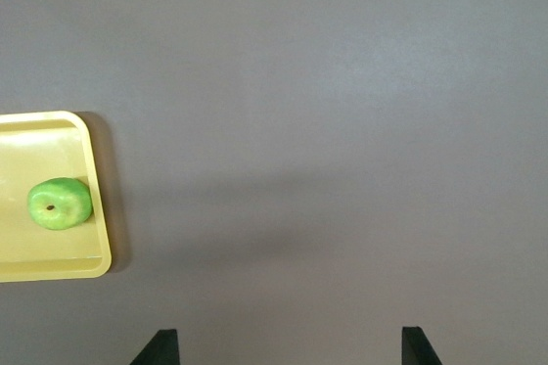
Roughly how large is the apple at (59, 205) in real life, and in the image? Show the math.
True size ≈ 7.4 cm
Endpoints: (53, 179), (65, 229)
Apparent size = √((65 - 53)² + (229 - 179)²) = 51 px
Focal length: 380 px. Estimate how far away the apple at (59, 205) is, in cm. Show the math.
Distance from the camera = focal length × true size / apparent size = 380 × 7.4 / 51 = 55.1 cm
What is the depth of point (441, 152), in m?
0.569
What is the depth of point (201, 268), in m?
0.626
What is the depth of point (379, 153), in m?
0.573
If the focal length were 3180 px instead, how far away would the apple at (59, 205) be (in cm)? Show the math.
Distance from the camera = focal length × true size / apparent size = 3180 × 7.4 / 51 = 461.4 cm
